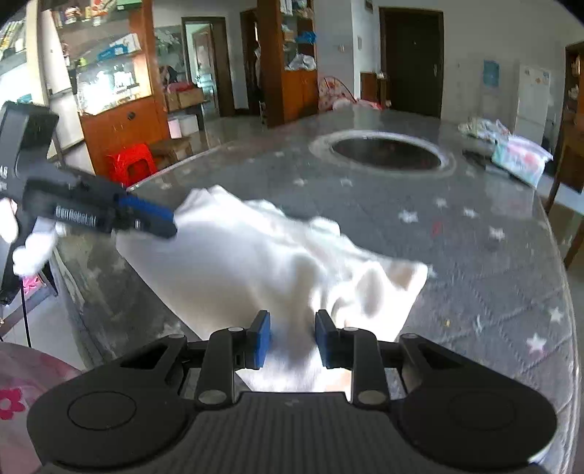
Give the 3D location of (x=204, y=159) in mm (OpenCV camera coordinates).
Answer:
(-185, -194, 528)

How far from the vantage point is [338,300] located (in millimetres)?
165

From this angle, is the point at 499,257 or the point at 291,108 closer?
the point at 499,257

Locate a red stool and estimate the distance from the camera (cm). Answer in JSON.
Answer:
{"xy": [133, 162], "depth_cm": 158.9}

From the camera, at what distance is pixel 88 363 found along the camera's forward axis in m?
0.168

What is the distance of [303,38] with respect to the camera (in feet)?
9.730

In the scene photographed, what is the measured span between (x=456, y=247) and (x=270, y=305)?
8.43 inches

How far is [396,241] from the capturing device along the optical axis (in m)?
0.271

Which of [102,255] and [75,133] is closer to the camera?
[102,255]

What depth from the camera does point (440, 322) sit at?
0.187 m

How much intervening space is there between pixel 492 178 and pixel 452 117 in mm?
4136

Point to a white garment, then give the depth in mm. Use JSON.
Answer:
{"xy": [255, 255], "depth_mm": 217}

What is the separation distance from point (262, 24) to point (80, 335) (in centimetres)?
375.2

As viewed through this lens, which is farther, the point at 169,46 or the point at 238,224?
the point at 169,46

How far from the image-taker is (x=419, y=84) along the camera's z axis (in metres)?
3.409

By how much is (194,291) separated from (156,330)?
50mm

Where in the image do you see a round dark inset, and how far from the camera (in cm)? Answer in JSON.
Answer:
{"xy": [383, 151], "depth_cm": 51.8}

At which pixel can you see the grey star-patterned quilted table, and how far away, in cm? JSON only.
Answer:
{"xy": [474, 274], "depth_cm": 22.3}

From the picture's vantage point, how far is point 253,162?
0.479 metres

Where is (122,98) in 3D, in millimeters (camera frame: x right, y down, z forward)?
(-1388, -1260, 1636)

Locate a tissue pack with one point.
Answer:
(522,160)

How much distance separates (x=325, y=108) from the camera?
3.523m
